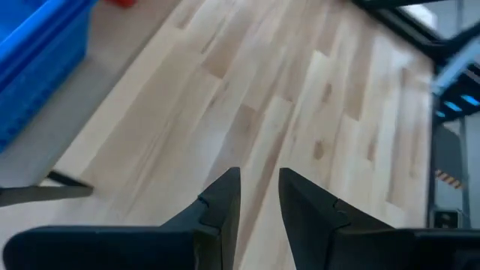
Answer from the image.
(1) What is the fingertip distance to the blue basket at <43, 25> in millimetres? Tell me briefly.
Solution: Distance is 124 mm.
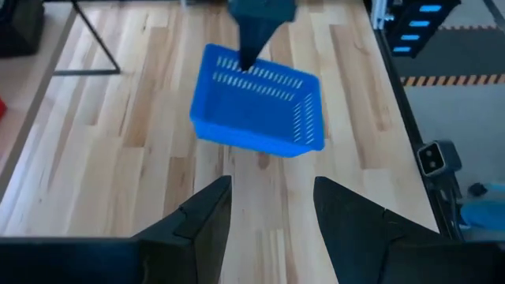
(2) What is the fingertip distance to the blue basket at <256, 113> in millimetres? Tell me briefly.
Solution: Distance is 241 mm.
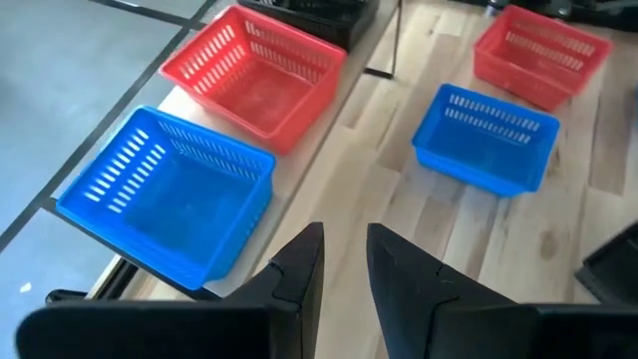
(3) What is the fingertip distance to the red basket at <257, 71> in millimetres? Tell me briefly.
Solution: Distance is 314 mm.
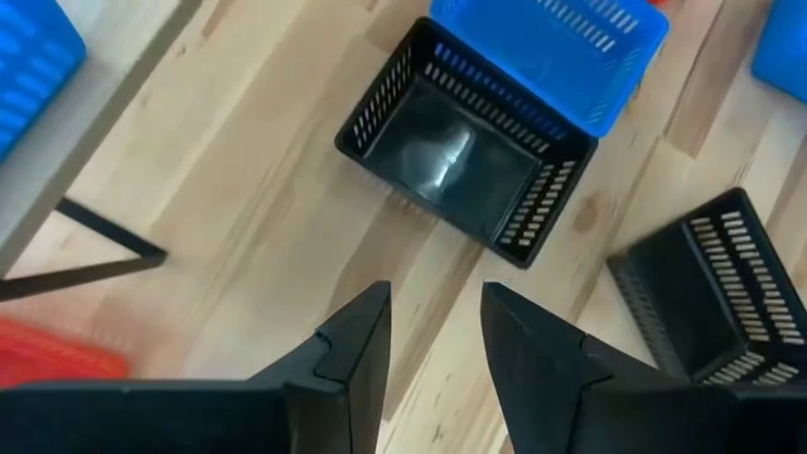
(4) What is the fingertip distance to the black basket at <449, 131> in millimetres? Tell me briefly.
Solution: Distance is 247 mm.
